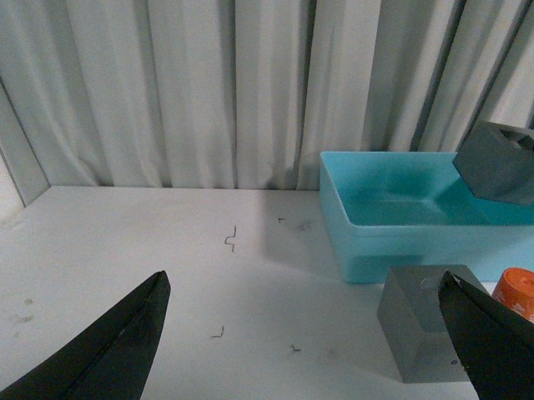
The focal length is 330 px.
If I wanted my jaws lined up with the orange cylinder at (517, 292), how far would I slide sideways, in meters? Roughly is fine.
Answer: right by 0.25 m
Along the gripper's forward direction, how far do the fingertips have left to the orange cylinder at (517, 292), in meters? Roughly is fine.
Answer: 0.17 m
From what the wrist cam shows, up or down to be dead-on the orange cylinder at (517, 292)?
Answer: down
